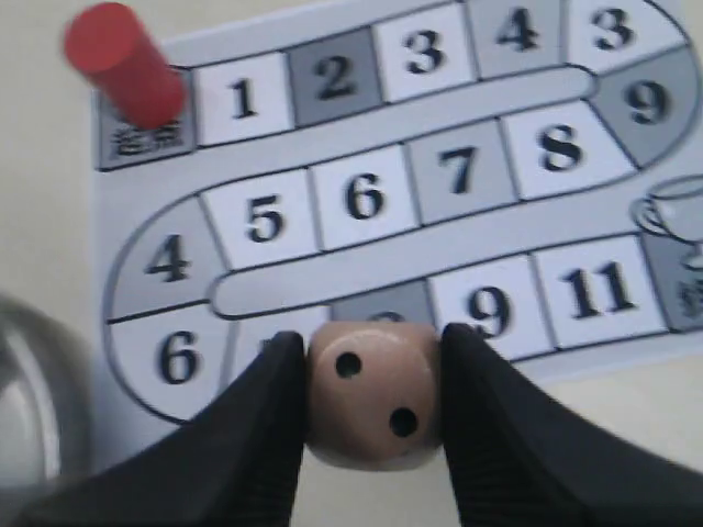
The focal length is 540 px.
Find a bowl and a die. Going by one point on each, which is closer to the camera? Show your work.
Bowl: at (33, 374), depth ≈ 22.2 cm
Die: at (374, 393), depth ≈ 10.1 cm
Depths: 10.1 < 22.2
Answer: die
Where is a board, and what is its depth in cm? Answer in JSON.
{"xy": [374, 187], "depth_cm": 25.8}
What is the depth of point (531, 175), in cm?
25.2
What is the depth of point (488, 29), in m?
0.273
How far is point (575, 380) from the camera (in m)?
0.228
